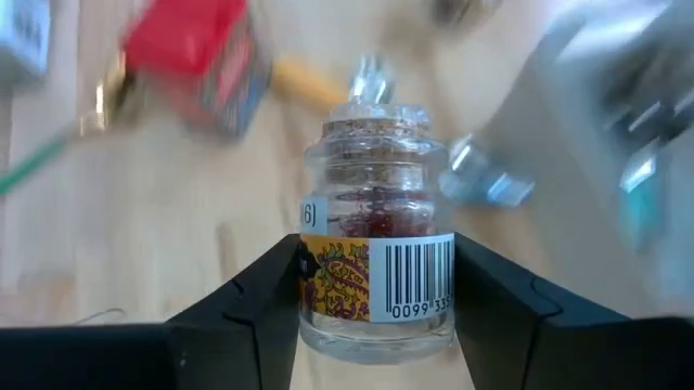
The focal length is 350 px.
Work out how far the point at 222,274 is from the camera's viewpoint. In centimeters, please. Roughly is fine. Spell it out.
twenty-two centimetres

ok so the point at 431,23 and the point at 416,328, which one is further away from the camera in this shot
the point at 431,23

Check the photo: how much farther is the point at 490,235 than the point at 139,31, in centimeters? Roughly is fine. Spell it out.
five centimetres

If you stretched a string from the point at 416,328 straight to the point at 45,277, how long would it be, in centimeters? Roughly is fine. Spell it out.
twenty-four centimetres

How far away from the viewer does the point at 598,294 sit, in centimeters? Roughly is fine. Spell it out.
twenty-one centimetres

What distance is the point at 45,277 from the camera at, in centimeters? Roughly is fine. Spell it out.
twenty-one centimetres

Roughly how far is the point at 431,23 from the point at 598,294 in the actual scene, in centimeters? Roughly is fine. Spell it out.
twenty-two centimetres

What distance is there between the point at 139,31 and the point at 490,235, in centimeters? Roughly is fine. Spell it out.
twenty-three centimetres

